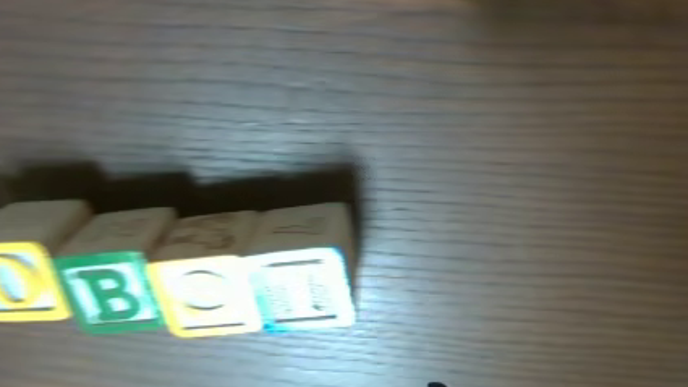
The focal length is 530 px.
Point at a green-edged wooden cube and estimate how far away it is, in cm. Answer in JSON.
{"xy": [102, 263], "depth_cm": 15.7}
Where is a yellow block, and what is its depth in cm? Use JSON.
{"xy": [5, 271], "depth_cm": 16.0}
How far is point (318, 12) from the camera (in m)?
0.15
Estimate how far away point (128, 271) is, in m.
0.16
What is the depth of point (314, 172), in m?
0.18
